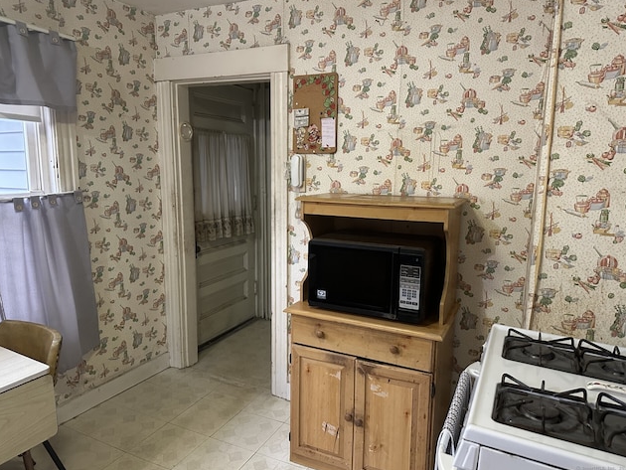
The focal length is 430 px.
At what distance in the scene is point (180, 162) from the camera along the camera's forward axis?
2907 mm

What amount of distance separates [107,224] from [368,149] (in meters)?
1.62

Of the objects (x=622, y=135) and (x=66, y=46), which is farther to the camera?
(x=66, y=46)

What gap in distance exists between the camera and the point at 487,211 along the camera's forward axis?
2.05m

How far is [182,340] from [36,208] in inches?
54.3

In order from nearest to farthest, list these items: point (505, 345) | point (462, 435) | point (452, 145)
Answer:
point (462, 435)
point (505, 345)
point (452, 145)

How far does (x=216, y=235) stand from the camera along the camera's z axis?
3.45 m

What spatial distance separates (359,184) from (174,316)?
5.48 ft

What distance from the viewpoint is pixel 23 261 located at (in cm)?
211

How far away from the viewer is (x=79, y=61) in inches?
93.8

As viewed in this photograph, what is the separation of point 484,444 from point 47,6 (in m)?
2.70

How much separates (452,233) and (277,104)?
4.16 feet

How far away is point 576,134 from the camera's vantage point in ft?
5.49

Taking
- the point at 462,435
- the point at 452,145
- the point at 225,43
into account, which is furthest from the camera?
the point at 225,43

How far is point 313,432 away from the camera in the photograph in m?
2.07

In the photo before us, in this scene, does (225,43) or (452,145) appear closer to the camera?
(452,145)

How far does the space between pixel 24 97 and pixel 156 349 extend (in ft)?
5.89

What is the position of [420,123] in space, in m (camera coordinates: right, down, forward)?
(0.54, -0.56, 2.15)

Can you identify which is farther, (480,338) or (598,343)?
(480,338)

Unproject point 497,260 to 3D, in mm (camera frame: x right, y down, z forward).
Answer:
(882, 123, 2055)

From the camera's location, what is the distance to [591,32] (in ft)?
5.32

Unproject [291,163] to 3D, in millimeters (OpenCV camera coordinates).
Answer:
(-123, -412, 2471)

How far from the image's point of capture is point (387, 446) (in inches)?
75.1
